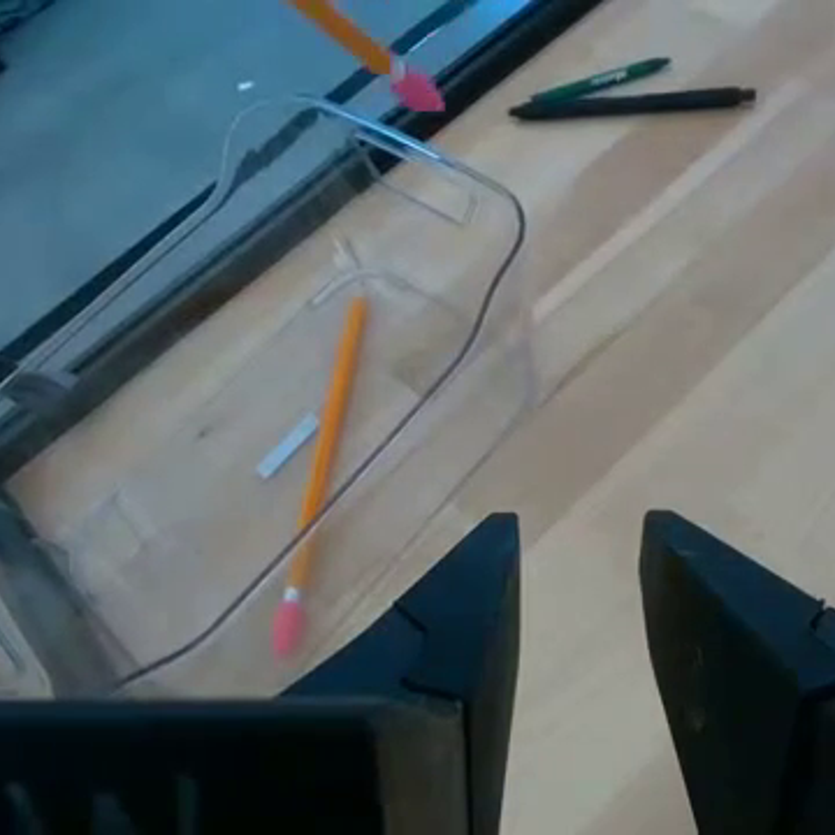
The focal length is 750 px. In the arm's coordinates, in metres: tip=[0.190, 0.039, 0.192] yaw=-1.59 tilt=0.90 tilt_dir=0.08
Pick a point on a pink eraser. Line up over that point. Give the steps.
Pink eraser: at (286, 615)
Spot straight below the gripper: (606, 755)
Gap right in the picture: about -0.139 m
Gap up in the picture: about 0.061 m
Picture right, in the arm's axes = (cos(yaw), sin(yaw)) = (cos(-1.59), sin(-1.59)) = (-0.019, -1.000)
Picture up, in the arm's axes = (-sin(yaw), cos(yaw)) = (1.000, -0.019)
Move = gap right * picture right + gap up * picture up = -0.139 * (-0.019, -1.000) + 0.061 * (1.000, -0.019) = (0.064, 0.138) m
Goal = tip + move = (0.190, 0.039) + (0.064, 0.138) = (0.254, 0.177) m
Distance to move = sqrt(0.064^2 + 0.138^2) = 0.152 m
Already lined up (within 0.02 m)? 0.152 >= 0.02, so no
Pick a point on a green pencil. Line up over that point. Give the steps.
Green pencil: at (652, 66)
Spot straight below the gripper: (606, 755)
Gap right in the picture: about 0.058 m
Gap up in the picture: about 0.389 m
Picture right, in the arm's axes = (cos(yaw), sin(yaw)) = (cos(-1.59), sin(-1.59)) = (-0.019, -1.000)
Picture up, in the arm's axes = (-sin(yaw), cos(yaw)) = (1.000, -0.019)
Move = gap right * picture right + gap up * picture up = 0.058 * (-0.019, -1.000) + 0.389 * (1.000, -0.019) = (0.388, -0.065) m
Goal = tip + move = (0.190, 0.039) + (0.388, -0.065) = (0.578, -0.026) m
Distance to move = sqrt(0.388^2 + (-0.065)^2) = 0.393 m
Already lined up (within 0.02 m)? 0.393 >= 0.02, so no
